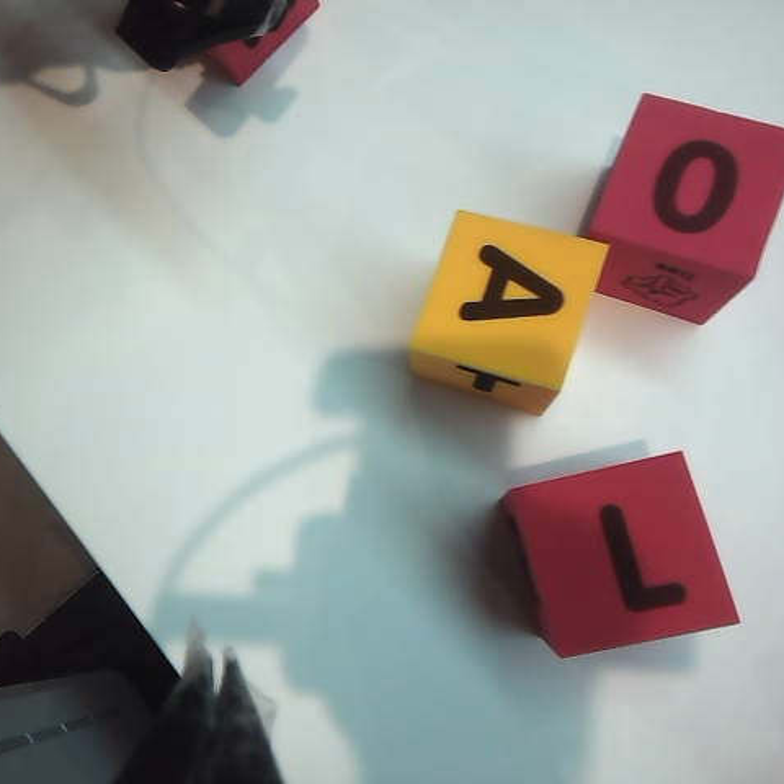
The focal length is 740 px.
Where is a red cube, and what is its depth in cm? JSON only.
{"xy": [240, 57], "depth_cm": 32.0}
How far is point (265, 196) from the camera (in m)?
0.321
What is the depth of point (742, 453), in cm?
26.2
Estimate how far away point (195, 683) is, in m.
0.089
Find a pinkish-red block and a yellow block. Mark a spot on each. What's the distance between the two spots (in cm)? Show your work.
Pinkish-red block: at (694, 188), depth ~ 23.4 cm
Yellow block: at (513, 285), depth ~ 24.0 cm
Offset across the image ~ 6.2 cm
Depth offset = 24.0 - 23.4 = 0.6 cm
Total distance = sqrt(offset across the image**2 + depth offset**2) = sqrt(6.2**2 + 0.6**2) = 6.2 cm
